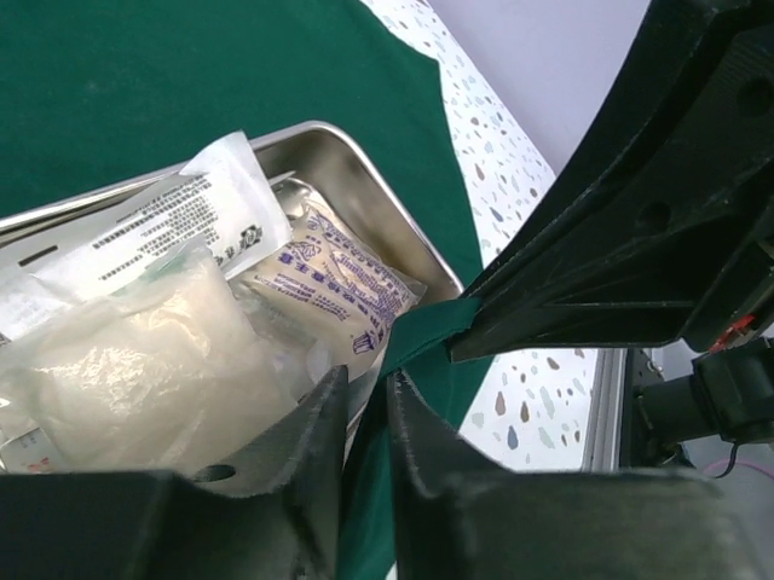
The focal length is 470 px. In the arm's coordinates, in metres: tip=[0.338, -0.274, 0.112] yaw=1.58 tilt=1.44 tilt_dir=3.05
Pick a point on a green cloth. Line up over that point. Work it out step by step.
Green cloth: at (116, 90)
Spot straight below the gripper: (237, 440)
Offset right in the picture ≈ -0.099 m
Offset up in the picture ≈ 0.167 m
Picture right, in the arm's axes = (cos(yaw), sin(yaw)) = (cos(1.58), sin(1.58)) = (-0.009, 1.000)
Picture up, in the arm's axes = (-sin(yaw), cos(yaw)) = (-1.000, -0.009)
Move = offset right × picture right + offset up × picture up = -0.099 × (-0.009, 1.000) + 0.167 × (-1.000, -0.009) = (-0.166, -0.101) m
New position = tip + move = (0.338, -0.274) + (-0.166, -0.101) = (0.172, -0.375) m
Distance to move = √((-0.166)² + (-0.101)²) = 0.194 m
Lined up already (within 0.02 m)? 0.194 ≥ 0.02, so no
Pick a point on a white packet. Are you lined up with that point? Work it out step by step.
White packet: at (323, 278)
Spot straight below the gripper: (237, 440)
Offset right in the picture ≈ 0.018 m
Offset up in the picture ≈ 0.079 m
Picture right, in the arm's axes = (cos(yaw), sin(yaw)) = (cos(1.58), sin(1.58)) = (-0.009, 1.000)
Picture up, in the arm's axes = (-sin(yaw), cos(yaw)) = (-1.000, -0.009)
Move = offset right × picture right + offset up × picture up = 0.018 × (-0.009, 1.000) + 0.079 × (-1.000, -0.009) = (-0.079, 0.017) m
New position = tip + move = (0.338, -0.274) + (-0.079, 0.017) = (0.259, -0.257) m
Distance to move = √((-0.079)² + 0.017²) = 0.081 m
Lined up (within 0.02 m)? 0.081 ≥ 0.02, so no
